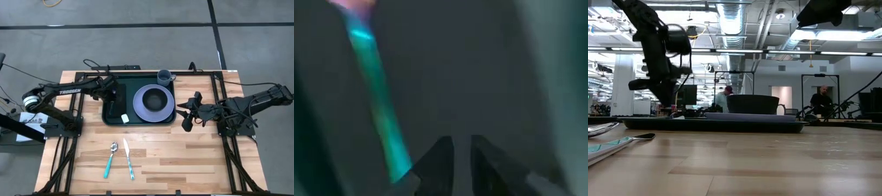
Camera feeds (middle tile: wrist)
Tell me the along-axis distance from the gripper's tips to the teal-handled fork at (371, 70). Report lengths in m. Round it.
Around 0.05m.
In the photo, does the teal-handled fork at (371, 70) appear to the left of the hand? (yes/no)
Yes.
